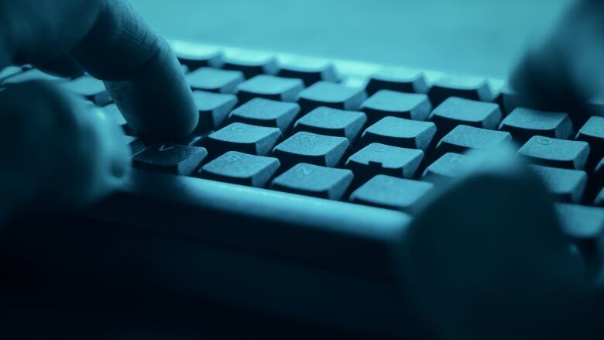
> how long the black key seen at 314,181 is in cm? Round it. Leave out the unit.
2
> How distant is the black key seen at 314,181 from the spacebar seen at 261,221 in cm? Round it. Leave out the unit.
2
